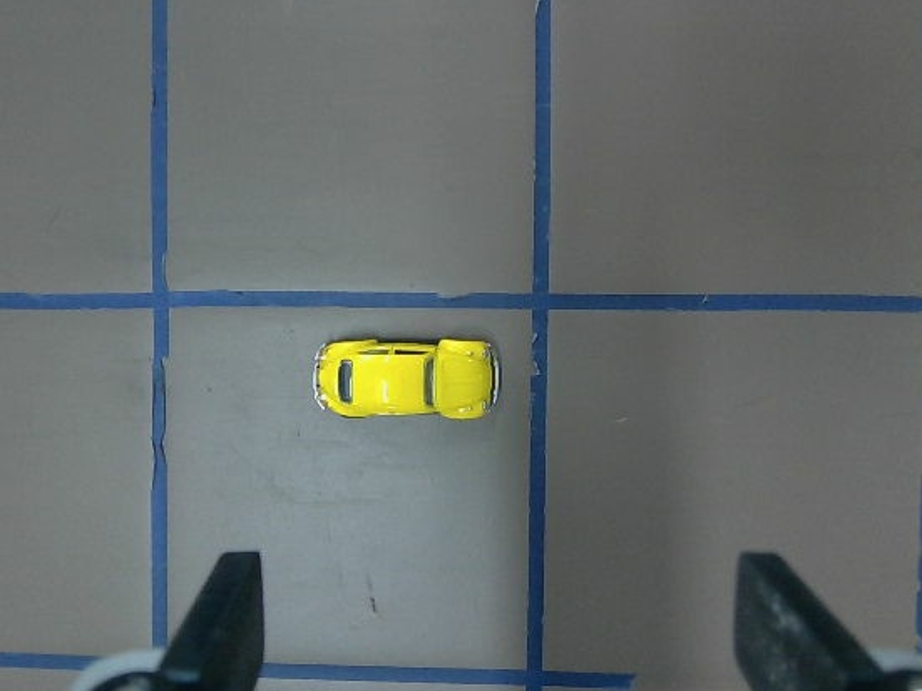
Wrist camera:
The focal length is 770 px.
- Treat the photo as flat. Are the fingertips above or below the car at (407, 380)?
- In the photo, the fingertips are below the car at (407, 380).
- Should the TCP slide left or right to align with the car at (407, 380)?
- Left, I think.
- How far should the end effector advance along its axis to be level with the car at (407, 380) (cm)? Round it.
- It's 30 cm.
